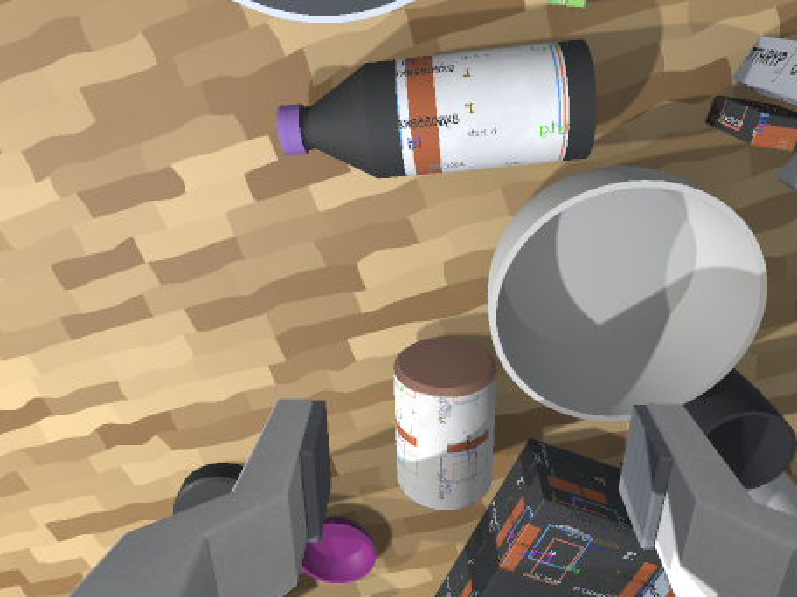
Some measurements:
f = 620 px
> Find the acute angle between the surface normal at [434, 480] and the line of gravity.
Approximately 13°.
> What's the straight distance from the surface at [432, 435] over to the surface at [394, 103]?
Approximately 22.5 cm.
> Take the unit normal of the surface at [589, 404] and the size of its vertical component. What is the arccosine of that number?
Approximately 88°.
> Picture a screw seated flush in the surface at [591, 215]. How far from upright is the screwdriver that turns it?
Approximately 0°.
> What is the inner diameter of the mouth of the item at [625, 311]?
Approximately 16.0 cm.
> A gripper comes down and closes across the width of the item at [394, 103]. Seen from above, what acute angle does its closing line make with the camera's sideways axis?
Approximately 79°.
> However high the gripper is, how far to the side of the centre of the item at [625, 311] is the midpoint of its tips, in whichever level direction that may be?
Approximately 15.5 cm.
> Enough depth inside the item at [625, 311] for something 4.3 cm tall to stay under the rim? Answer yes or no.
Yes.
